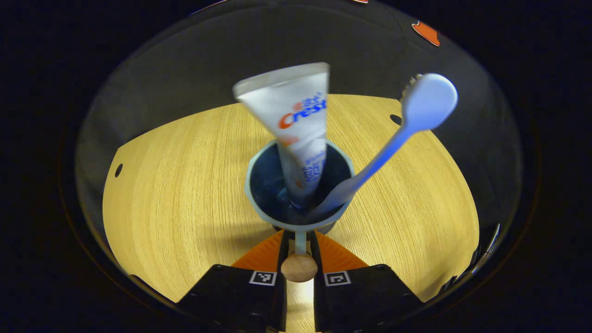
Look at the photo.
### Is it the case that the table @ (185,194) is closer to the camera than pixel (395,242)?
No.

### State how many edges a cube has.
12 edges

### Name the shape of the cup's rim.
Round

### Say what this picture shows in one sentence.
A cup holding a tube of Crest toothpaste and a pale brush sits on a wooden surface, with a gripper at the bottom of the view.

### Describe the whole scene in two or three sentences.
A wide-angle view looks down on a light wood-grain table with a cup standing near the middle. A white Crest tube and a light blue or white brush lean out of the cup. Black and orange gripper fingers with square black-and-white markers reach in from the bottom, and the surroundings are dark.

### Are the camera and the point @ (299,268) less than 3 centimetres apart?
No.

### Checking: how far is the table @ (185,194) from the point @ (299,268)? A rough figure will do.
27 centimetres.

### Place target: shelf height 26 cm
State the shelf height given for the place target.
26 cm

